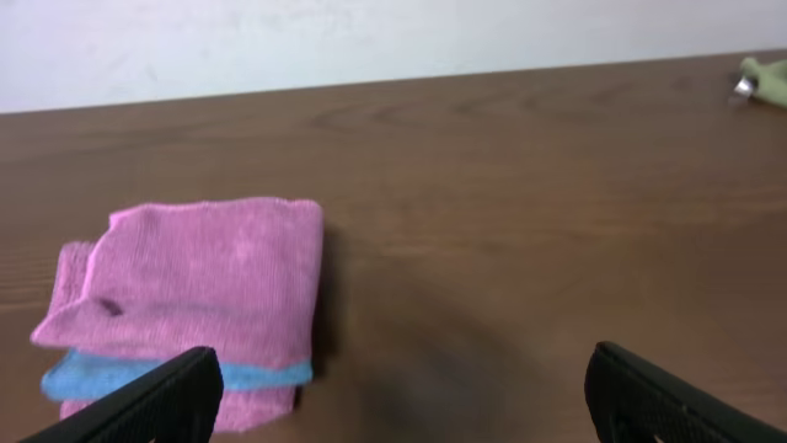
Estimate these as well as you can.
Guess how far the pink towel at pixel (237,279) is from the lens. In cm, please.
25.2cm
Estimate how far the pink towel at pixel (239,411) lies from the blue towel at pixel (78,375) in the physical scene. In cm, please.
9.6cm
